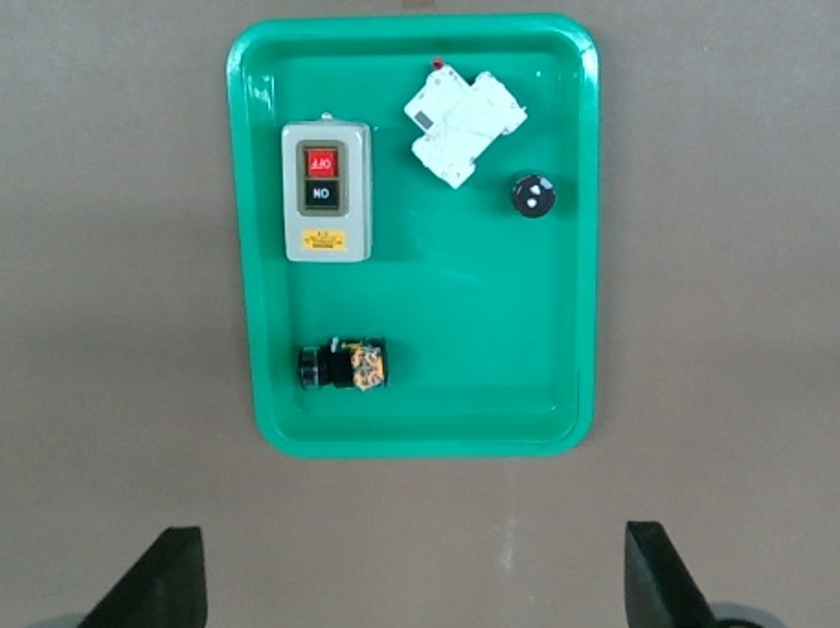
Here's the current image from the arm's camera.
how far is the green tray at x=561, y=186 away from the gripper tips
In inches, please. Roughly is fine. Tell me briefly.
Something like 16 in.

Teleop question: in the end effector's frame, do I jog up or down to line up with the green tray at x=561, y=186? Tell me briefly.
Shift up.

